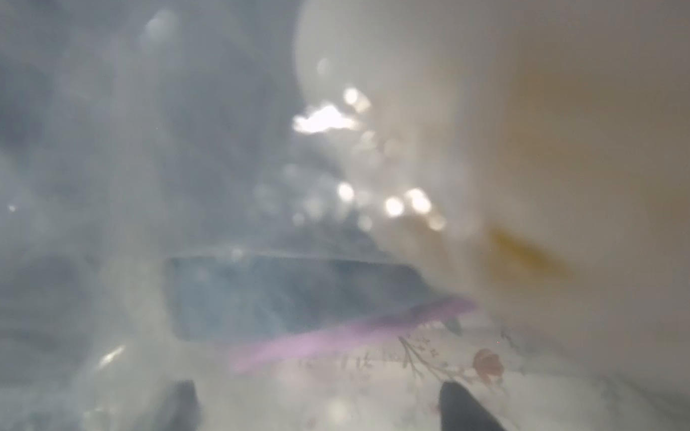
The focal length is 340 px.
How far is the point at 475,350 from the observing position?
0.15 m

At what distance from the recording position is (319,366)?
0.651ft

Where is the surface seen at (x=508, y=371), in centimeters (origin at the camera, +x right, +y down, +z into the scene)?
(6.7, 6.0, 14.5)

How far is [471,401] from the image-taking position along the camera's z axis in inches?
3.45

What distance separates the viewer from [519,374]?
5.64 inches

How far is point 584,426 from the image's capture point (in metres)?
0.13

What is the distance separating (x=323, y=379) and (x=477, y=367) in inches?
3.42

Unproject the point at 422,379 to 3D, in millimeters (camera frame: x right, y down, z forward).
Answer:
(36, 73, 166)

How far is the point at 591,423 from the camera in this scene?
128mm

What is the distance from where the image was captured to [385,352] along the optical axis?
17.7cm

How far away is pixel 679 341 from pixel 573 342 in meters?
0.03

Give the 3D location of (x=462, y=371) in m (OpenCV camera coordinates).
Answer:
(0.052, 0.065, 0.156)

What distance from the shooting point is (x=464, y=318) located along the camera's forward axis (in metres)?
0.16

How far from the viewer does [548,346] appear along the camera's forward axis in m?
0.14
